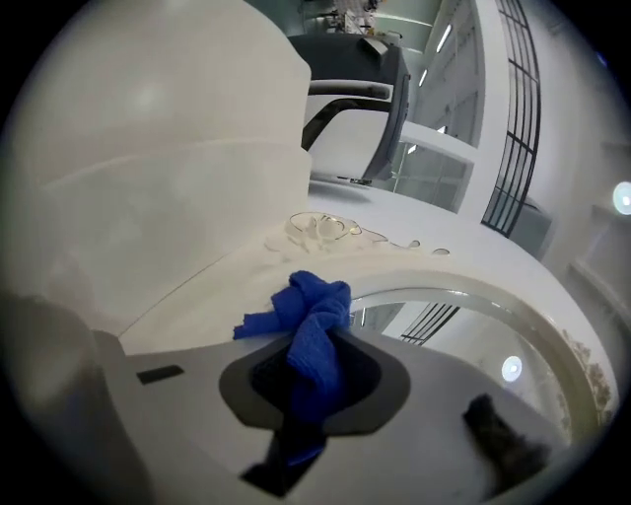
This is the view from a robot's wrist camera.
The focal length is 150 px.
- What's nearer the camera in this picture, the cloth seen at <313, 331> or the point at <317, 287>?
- The cloth seen at <313, 331> is the nearer one.
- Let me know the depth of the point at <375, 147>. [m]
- About 0.475m.
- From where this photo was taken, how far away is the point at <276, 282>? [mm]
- Looks like 137mm.
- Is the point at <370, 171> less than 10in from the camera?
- No
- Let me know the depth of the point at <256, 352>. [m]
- 0.068m, roughly.
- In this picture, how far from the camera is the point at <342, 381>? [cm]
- Around 7.3cm.
